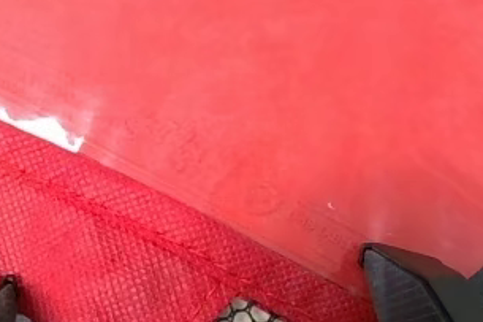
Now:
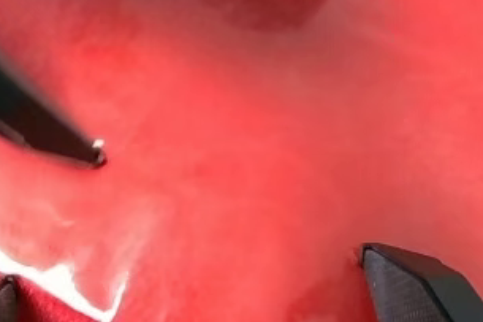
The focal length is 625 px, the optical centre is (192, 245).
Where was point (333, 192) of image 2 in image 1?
[373, 83]
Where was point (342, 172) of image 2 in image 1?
[383, 63]
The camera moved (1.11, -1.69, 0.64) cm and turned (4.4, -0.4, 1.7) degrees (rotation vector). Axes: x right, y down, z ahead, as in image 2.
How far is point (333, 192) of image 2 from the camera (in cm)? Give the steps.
Match in image 1: (373, 83)
Lens distortion: small
Without the rotation = (373, 83) rotated by (-4.4, 0.4, -1.7) degrees = (371, 128)
Disparity in y = 128 - 192 = -64 px
Pixels from centre = 128 - 245 = -117 px
Depth = (focal length × move down - pixels from centre × move ahead) / disparity = (625 × (-1.69) - (-117) × 0.64) / (-64) = (-1056.25 - (-74.88)) / (-64) = -981.37 / (-64) = 15.3 cm
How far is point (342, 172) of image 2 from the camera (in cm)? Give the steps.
Match in image 1: (383, 63)
Lens distortion: small
Without the rotation = (383, 63) rotated by (-4.4, 0.4, -1.7) degrees = (379, 108)
Disparity in y = 108 - 172 = -64 px
Pixels from centre = 108 - 245 = -137 px
Depth = (focal length × move down - pixels from centre × move ahead) / disparity = (625 × (-1.69) - (-137) × 0.64) / (-64) = (-1056.25 - (-87.68)) / (-64) = -968.57 / (-64) = 15.1 cm
